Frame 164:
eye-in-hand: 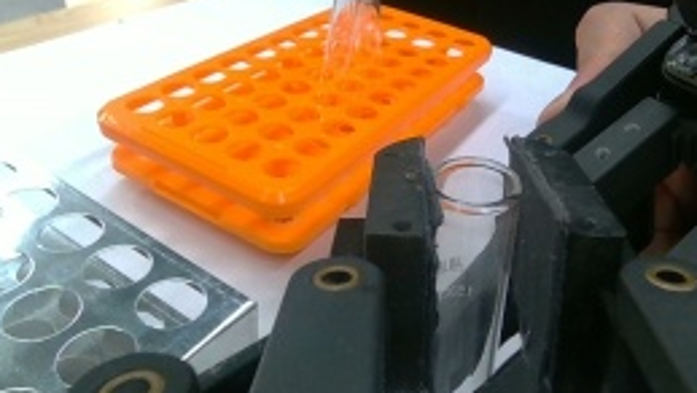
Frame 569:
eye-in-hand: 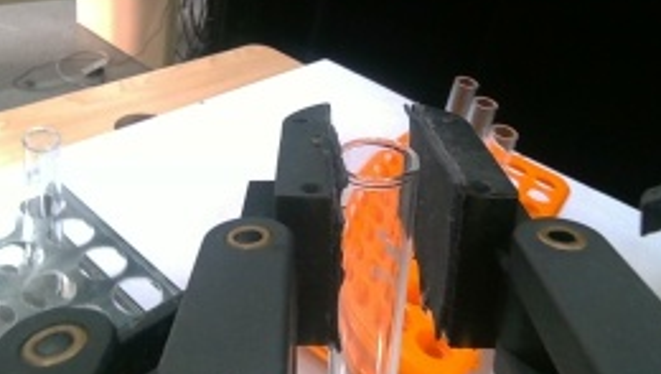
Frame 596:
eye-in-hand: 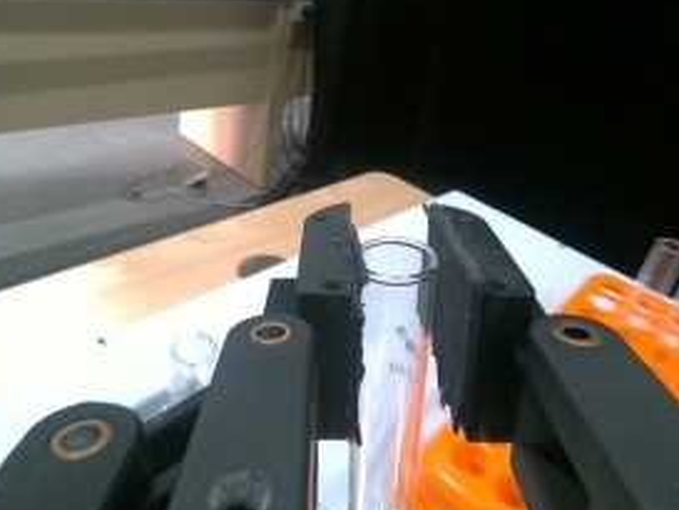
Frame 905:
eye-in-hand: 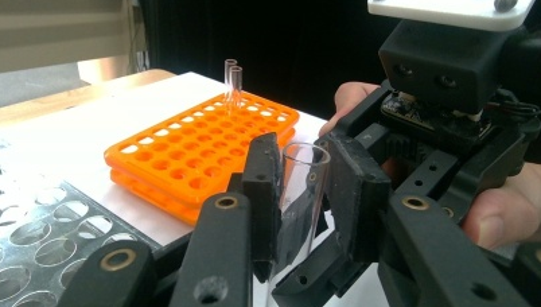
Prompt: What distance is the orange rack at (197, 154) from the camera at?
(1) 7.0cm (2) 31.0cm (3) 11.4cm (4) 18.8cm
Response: (2)

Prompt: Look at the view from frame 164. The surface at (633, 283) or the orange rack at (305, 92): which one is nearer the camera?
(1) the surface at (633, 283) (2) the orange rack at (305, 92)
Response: (1)

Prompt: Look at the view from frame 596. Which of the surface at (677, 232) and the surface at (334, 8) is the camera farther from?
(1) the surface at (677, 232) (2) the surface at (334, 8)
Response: (2)

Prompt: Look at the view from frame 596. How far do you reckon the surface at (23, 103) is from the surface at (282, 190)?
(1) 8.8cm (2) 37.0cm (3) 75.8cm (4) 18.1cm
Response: (3)

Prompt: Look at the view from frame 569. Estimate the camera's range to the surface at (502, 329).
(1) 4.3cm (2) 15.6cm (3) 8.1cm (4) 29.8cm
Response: (3)

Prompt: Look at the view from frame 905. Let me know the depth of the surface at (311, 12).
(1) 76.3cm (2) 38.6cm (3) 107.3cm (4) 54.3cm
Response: (3)

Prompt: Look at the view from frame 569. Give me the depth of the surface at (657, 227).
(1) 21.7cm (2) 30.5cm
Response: (2)

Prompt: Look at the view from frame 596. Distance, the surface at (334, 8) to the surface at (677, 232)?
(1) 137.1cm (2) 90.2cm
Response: (2)

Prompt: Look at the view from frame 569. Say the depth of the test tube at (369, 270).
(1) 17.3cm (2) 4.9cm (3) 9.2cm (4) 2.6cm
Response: (3)

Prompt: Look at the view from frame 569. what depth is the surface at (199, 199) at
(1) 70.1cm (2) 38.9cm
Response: (2)

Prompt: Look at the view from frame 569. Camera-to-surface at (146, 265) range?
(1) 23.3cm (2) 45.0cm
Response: (1)

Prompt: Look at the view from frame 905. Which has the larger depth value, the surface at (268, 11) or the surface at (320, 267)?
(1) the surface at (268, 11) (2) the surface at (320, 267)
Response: (1)

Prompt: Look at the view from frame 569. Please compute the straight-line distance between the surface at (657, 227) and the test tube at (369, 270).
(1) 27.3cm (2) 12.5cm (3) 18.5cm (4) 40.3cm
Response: (1)

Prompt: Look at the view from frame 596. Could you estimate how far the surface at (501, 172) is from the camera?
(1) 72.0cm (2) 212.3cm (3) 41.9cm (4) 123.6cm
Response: (4)

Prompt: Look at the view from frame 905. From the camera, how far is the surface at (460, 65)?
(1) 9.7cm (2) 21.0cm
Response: (1)

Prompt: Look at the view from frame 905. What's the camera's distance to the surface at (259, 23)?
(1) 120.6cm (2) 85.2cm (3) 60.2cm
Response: (1)

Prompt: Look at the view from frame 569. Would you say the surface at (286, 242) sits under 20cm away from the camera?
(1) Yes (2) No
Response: (1)

